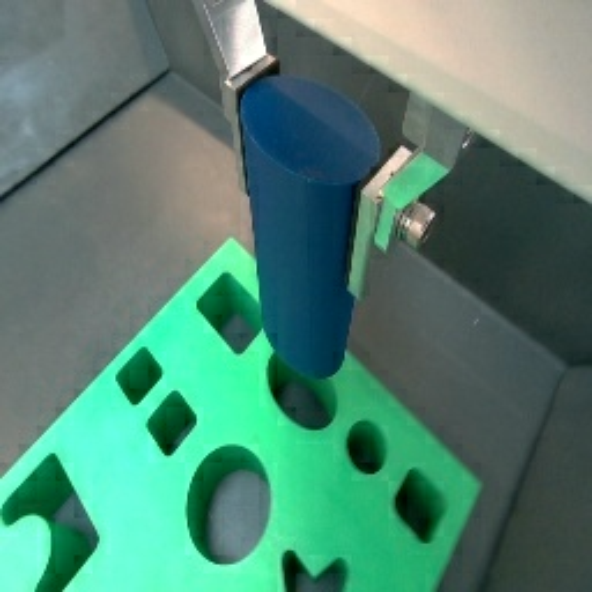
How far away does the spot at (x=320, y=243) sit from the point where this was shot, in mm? Its depth is about 128 millimeters.
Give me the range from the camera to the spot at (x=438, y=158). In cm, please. I'd estimate 10.0 centimeters.
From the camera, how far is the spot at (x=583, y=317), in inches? Looks like 10.9 inches.
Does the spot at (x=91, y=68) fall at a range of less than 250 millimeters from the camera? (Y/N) N
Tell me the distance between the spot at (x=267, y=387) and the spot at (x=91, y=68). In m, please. About 0.409 meters.
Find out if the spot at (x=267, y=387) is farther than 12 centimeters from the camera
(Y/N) Y
